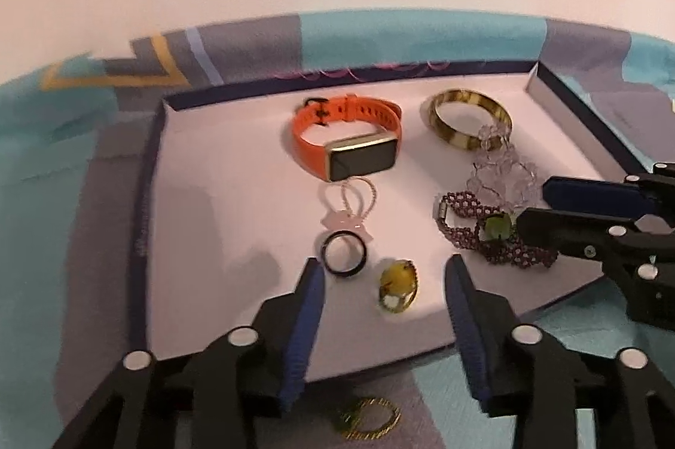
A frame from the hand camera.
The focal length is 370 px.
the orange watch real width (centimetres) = 6
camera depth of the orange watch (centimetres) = 20
